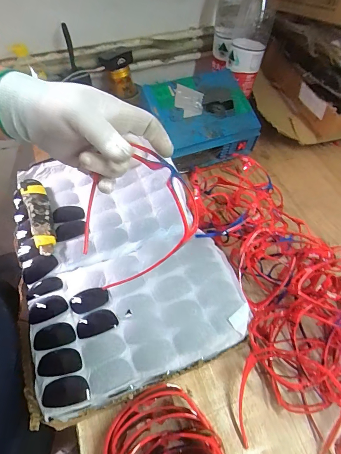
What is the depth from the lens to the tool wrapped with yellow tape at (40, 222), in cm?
48.1
